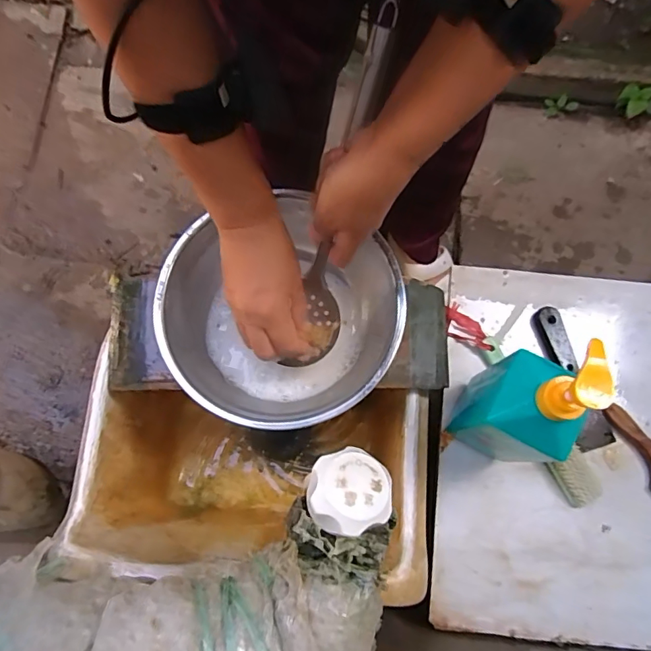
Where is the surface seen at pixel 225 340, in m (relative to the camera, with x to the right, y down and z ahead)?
(-0.113, 0.019, 0.547)

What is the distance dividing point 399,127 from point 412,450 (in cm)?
34.5

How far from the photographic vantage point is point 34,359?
40.97 inches

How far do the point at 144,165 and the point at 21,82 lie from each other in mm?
413

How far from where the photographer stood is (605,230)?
3.550 ft

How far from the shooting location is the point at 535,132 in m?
1.176

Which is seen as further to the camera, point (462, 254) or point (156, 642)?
point (462, 254)

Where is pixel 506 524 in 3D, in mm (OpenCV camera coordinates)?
(221, 243, 562)

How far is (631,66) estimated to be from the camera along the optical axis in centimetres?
113.7

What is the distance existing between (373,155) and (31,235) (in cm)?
104.6

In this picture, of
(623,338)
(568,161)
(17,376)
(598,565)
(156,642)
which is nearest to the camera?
(156,642)

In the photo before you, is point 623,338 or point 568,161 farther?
point 568,161

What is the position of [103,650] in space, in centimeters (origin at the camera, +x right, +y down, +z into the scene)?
(-9.6, 14.1, 20.0)

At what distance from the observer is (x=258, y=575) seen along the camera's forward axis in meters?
0.241

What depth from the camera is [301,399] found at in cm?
52.8

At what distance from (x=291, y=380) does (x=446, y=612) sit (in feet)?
1.062

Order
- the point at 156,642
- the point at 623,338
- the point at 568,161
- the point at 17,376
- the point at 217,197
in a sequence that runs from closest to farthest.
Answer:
the point at 156,642
the point at 217,197
the point at 623,338
the point at 17,376
the point at 568,161

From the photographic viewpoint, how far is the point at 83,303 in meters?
1.064

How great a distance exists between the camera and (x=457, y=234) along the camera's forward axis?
3.604 feet

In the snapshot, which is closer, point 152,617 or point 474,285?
point 152,617

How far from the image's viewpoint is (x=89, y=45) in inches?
48.57

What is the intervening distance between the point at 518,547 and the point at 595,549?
0.092 m

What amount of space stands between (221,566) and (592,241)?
1.026 m
